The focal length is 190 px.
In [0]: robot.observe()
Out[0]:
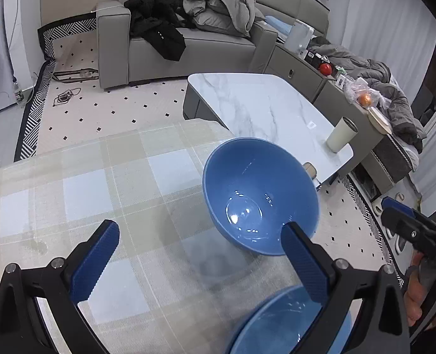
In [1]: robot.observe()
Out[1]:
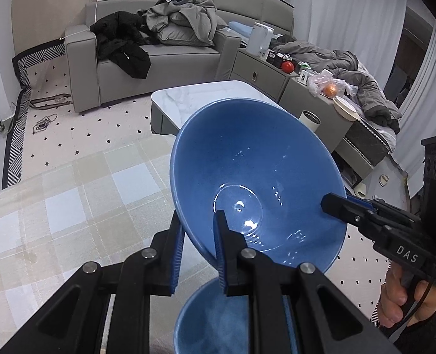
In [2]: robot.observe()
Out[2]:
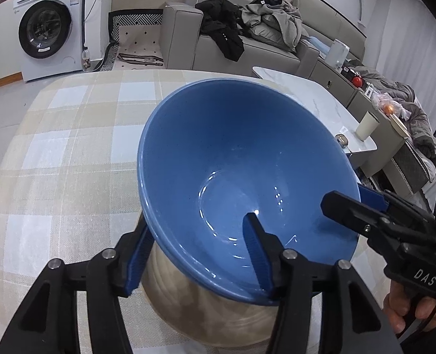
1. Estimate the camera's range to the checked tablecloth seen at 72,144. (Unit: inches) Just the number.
10.6
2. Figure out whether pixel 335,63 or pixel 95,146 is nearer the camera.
pixel 95,146
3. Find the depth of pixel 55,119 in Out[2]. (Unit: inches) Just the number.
11.6
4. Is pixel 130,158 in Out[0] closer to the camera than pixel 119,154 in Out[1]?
Yes
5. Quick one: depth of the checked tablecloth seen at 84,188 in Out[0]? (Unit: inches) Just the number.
12.0
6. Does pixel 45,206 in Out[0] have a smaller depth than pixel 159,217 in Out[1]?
Yes
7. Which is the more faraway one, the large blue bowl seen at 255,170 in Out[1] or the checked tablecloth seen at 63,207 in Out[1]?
checked tablecloth
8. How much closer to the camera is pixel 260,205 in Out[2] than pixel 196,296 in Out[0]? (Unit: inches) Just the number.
2.3
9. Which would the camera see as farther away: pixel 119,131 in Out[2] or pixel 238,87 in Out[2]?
pixel 119,131 in Out[2]
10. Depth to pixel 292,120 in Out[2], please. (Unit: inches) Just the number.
7.6
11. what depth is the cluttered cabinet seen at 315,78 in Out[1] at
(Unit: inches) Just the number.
51.9
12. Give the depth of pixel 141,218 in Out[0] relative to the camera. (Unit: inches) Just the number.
12.2
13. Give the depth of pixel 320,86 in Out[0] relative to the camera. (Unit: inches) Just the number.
53.3
